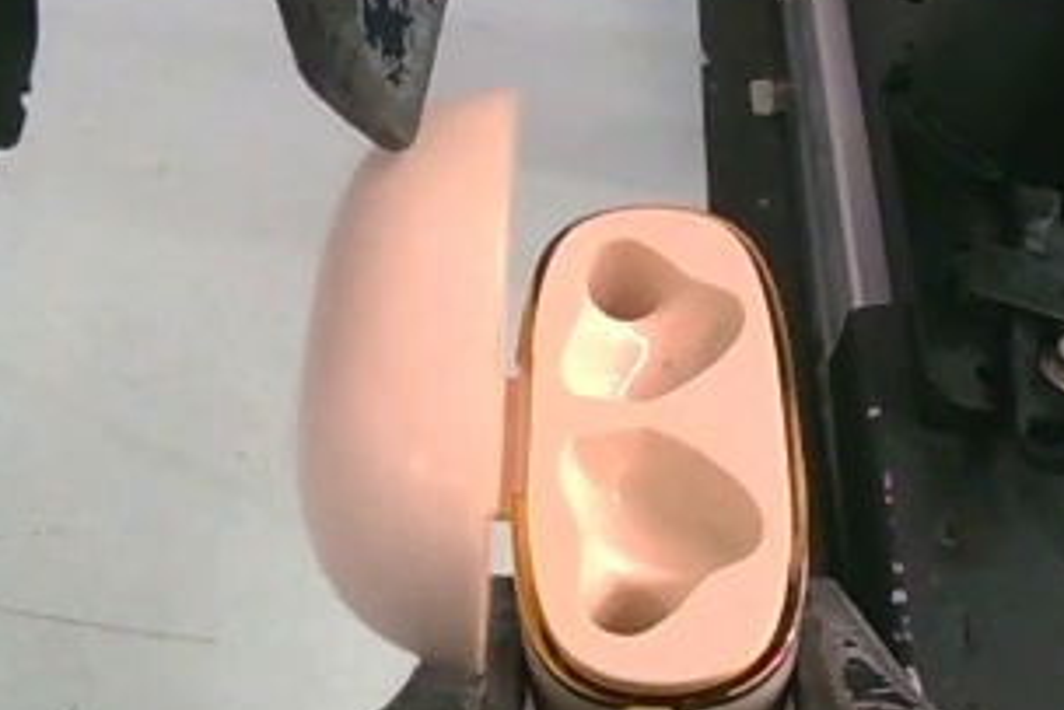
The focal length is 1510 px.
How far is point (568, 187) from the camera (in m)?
0.354
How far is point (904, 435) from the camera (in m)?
0.327
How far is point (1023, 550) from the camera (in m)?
0.316
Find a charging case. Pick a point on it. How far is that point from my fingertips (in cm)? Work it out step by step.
Where the fingertips would meet: pixel (675, 606), depth ≈ 14.9 cm
Charging case: pixel (621, 442), depth ≈ 11.9 cm
Forward = object depth - fingertip depth = 11.9 - 14.9 = -3.0 cm
Right of the fingertips ≈ -0.4 cm
Down from the fingertips ≈ -1.6 cm
Total distance = √(forward² + right² + down²) = √((-3.0)² + (-0.4)² + (-1.6)²) = 3.4 cm
